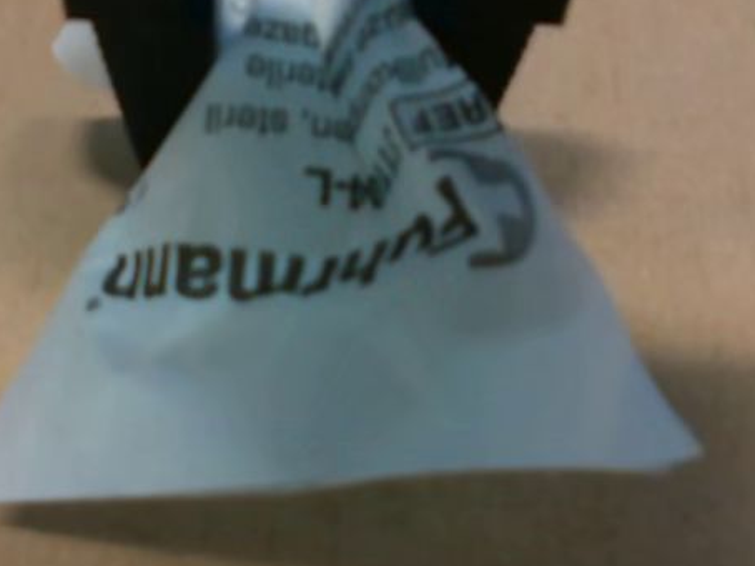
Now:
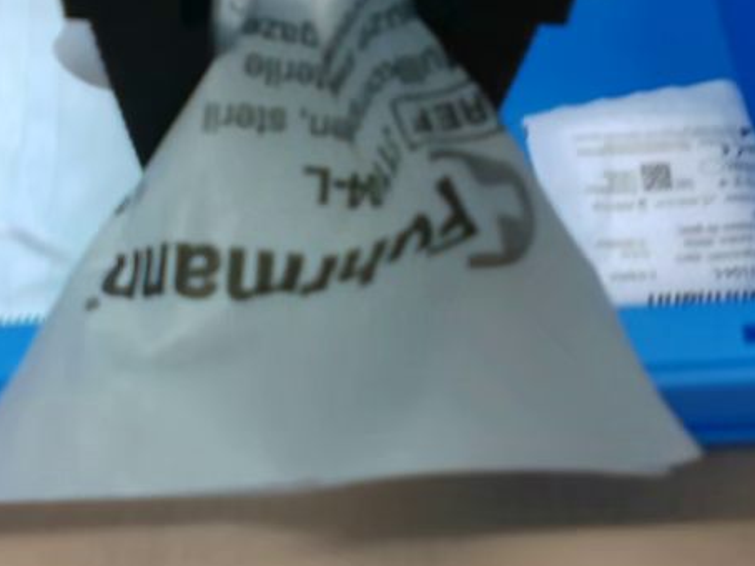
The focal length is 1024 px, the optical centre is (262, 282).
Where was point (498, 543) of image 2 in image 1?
out of view
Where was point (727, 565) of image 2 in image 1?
out of view
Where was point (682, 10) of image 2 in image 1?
out of view
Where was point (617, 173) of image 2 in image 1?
out of view
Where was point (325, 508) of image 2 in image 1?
out of view
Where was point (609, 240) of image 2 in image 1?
out of view
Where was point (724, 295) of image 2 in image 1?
out of view
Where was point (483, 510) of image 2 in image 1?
out of view
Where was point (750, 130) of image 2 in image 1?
out of view
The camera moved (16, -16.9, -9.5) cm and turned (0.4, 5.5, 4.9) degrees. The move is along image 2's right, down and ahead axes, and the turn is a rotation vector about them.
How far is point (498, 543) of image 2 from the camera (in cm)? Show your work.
Match in image 1: out of view, so can't triangulate
Depth by eye ≈ 26.8 cm
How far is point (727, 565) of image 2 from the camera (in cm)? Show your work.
Match in image 1: out of view, so can't triangulate
Depth by eye ≈ 26.1 cm
